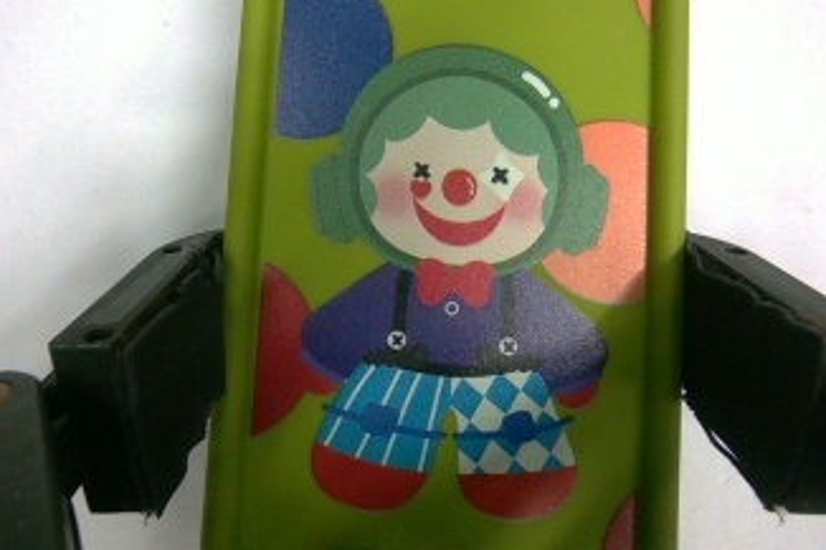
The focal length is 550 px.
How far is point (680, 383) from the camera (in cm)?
8.1
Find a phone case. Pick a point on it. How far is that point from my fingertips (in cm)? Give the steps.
Where the fingertips would meet: pixel (439, 282), depth ~ 11.4 cm
Phone case: pixel (447, 414), depth ~ 8.1 cm
Ahead = object depth - fingertip depth = 8.1 - 11.4 = -3.3 cm
Right of the fingertips ~ -0.2 cm
Down from the fingertips ~ 1.7 cm
Total distance = sqrt(ahead**2 + right**2 + down**2) = sqrt((-3.3)**2 + (-0.2)**2 + 1.7**2) = 3.7 cm
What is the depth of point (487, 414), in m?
0.081
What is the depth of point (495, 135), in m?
0.084
